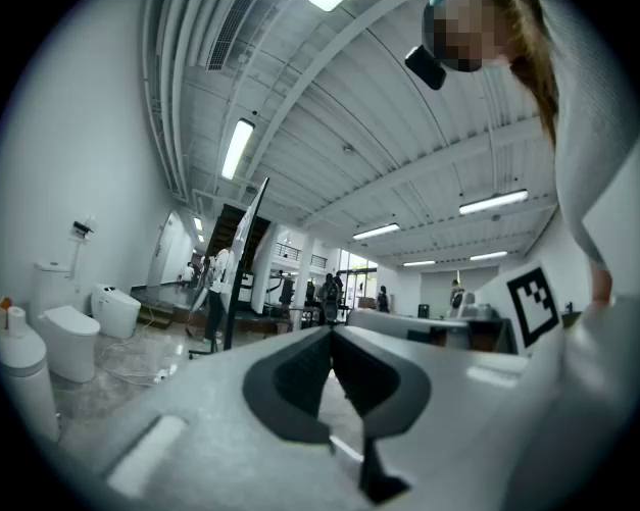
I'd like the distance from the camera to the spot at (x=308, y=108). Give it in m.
About 1.22 metres.
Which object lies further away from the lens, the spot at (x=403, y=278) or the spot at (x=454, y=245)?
The spot at (x=403, y=278).
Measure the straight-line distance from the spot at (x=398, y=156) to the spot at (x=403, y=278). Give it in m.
About 4.23 metres.
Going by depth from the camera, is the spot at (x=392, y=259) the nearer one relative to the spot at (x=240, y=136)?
Nope.
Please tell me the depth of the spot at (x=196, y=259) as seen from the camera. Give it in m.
About 4.00 metres.
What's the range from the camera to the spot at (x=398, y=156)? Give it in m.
About 1.61 metres.
